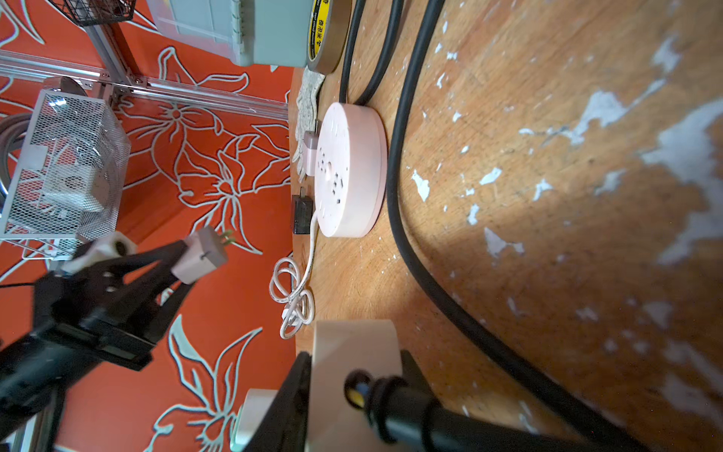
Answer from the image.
For this image, determine the depth of the spot at pixel x=122, y=306.
a) 22.0 centimetres
b) 103.9 centimetres
c) 47.8 centimetres

a

Can you measure the spot at pixel x=185, y=341 to the spot at pixel x=248, y=73?
a) 61.9 centimetres
b) 34.4 centimetres

a

How far is the spot at pixel x=169, y=401 from where the picture was taken?
a) 67.8 centimetres
b) 48.2 centimetres

b

Camera-to-spot at pixel x=185, y=341 range?
a) 26.5 centimetres
b) 51.8 centimetres
c) 13.6 centimetres

b

Which sits further from the lens, the spot at pixel x=248, y=73 or the spot at pixel x=593, y=51?
a) the spot at pixel x=248, y=73
b) the spot at pixel x=593, y=51

a

Could you estimate how far the spot at pixel x=538, y=213 is from the camera?
a) 8.2 centimetres
b) 85.5 centimetres
c) 17.9 centimetres
d) 39.1 centimetres

a

Find the depth of the spot at pixel x=607, y=377.
a) 9.8 centimetres
b) 6.5 centimetres

b

